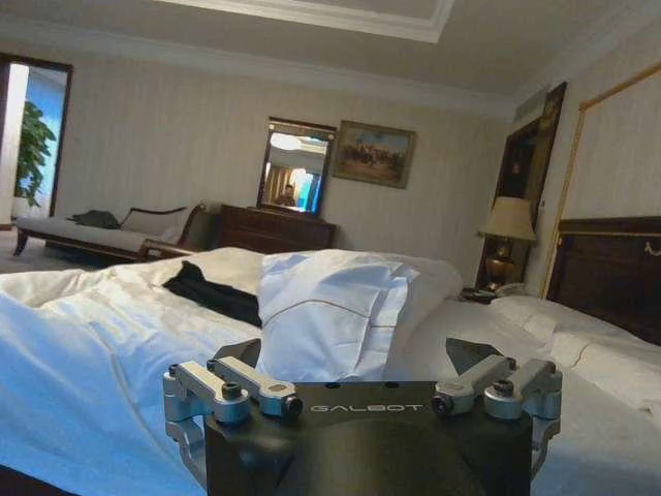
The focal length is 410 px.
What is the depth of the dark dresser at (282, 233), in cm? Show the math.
Actual size: about 110.0 cm
Edges: (222, 224), (333, 242)
Size in pixels = sqrt((333 - 222)^2 + (242 - 224)^2) = 112 px
Depth = focal length * actual size / size in pixels = 410 * 110.0 / 112 = 402.7 cm
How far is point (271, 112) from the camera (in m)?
4.37
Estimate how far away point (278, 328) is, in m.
0.80
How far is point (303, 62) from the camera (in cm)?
425.5
